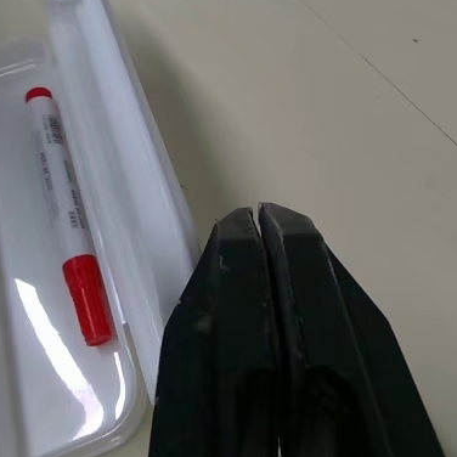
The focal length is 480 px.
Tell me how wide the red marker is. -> I'd say 1.3 cm.
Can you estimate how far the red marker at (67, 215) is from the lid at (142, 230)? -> They're about 10.0 cm apart.
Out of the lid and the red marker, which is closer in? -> Pretty sure it's the lid.
